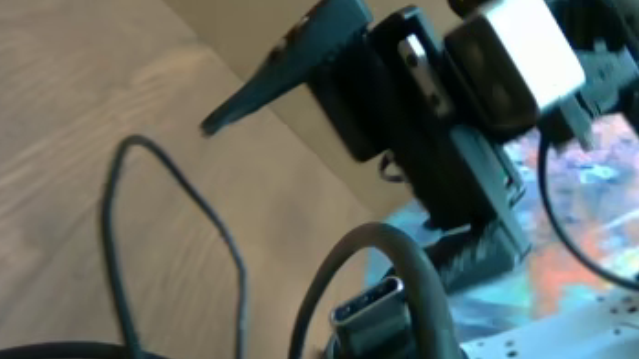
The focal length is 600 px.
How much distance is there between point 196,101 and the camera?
84.6 cm

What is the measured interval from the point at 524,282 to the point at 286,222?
20.93 inches

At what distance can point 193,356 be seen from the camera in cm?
56.5

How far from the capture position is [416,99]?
26.7 centimetres

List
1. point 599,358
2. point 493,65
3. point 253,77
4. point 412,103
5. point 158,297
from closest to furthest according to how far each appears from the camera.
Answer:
point 493,65
point 253,77
point 412,103
point 599,358
point 158,297

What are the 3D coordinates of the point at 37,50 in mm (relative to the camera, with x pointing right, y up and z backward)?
(-289, 135, -661)

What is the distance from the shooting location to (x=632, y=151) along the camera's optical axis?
3.178 feet

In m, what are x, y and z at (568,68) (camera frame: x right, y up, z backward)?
(0.089, 0.040, -0.203)

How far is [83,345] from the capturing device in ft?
1.60

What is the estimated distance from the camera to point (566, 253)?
1.06 m

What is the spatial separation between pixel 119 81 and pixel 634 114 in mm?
594

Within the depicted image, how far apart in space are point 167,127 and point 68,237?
0.787ft

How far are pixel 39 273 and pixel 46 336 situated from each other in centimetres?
5.2

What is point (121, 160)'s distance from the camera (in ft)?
2.14

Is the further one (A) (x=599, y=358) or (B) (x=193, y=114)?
(B) (x=193, y=114)

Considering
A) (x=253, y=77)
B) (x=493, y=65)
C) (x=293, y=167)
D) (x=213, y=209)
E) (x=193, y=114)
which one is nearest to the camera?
(x=493, y=65)

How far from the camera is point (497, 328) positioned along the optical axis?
1.15 m

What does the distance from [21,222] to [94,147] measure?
135mm

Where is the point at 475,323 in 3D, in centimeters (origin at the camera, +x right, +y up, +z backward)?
(30.9, -28.4, -115.3)

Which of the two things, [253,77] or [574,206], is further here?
[574,206]

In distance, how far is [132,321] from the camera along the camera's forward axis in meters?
0.54

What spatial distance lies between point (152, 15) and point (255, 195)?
1.043 ft

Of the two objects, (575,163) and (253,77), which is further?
(575,163)
